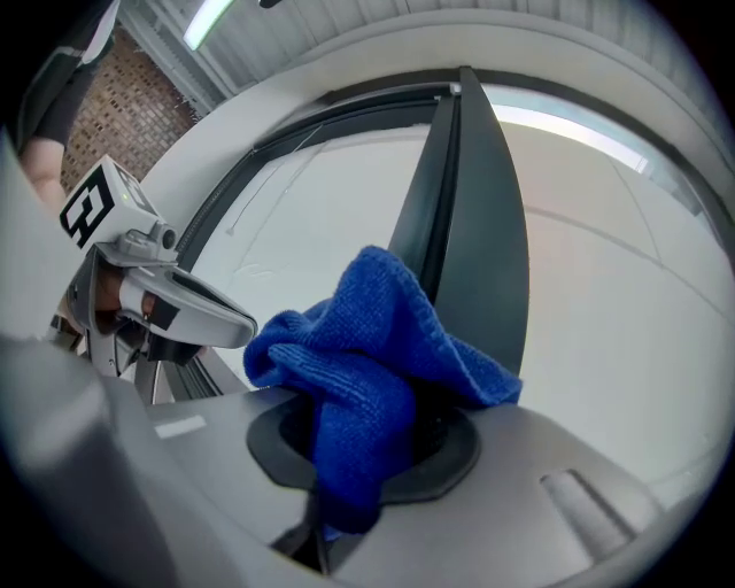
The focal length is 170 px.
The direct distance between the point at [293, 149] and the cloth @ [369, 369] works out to 82.6cm.
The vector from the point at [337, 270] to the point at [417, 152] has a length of 32.5cm.
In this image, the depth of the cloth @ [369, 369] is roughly 7.0cm.
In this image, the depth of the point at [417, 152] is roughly 32.1cm.
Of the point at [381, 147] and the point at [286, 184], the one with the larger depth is the point at [286, 184].
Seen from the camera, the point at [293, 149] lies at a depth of 55.4cm.
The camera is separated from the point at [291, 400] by 6.3cm.
